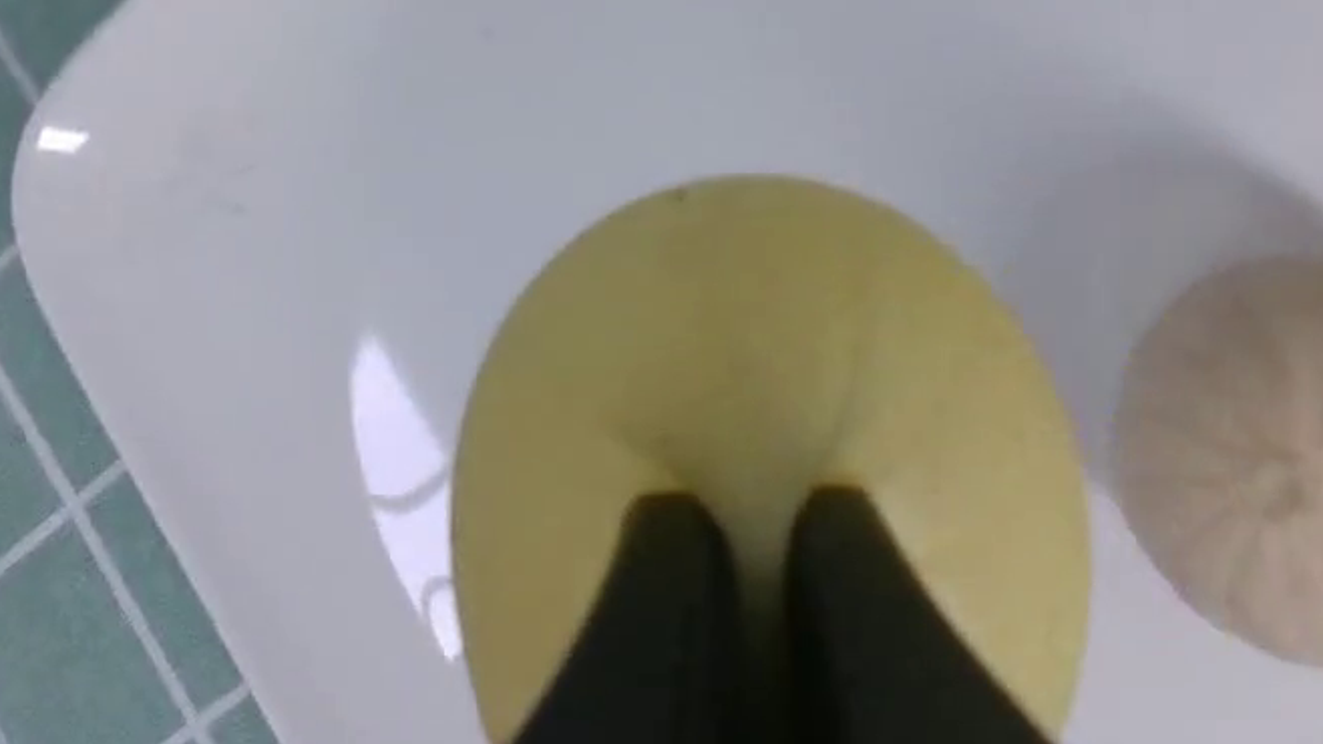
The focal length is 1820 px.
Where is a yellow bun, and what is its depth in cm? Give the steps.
Position in the image: (759, 352)
Endpoints: (455, 467), (1072, 449)
Apparent size = √((1072 - 455)² + (467 - 449)²) = 617 px
Actual size ≈ 4.4 cm
Distance = focal length × actual size / apparent size = 1820 × 4.4 / 617 = 13.0 cm
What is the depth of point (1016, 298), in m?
0.289
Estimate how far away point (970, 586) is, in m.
0.124
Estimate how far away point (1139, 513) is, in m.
0.249
